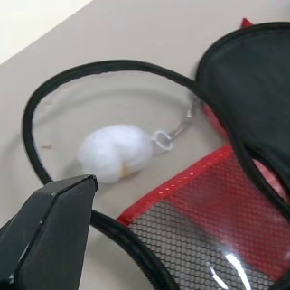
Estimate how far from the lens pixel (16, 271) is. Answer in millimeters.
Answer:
61 mm
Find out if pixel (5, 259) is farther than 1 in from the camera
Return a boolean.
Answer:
True
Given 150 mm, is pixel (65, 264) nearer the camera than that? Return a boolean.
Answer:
True
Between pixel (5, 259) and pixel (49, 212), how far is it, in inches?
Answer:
0.5 in
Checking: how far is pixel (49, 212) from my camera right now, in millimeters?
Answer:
73 mm
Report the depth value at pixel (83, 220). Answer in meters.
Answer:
0.095 m
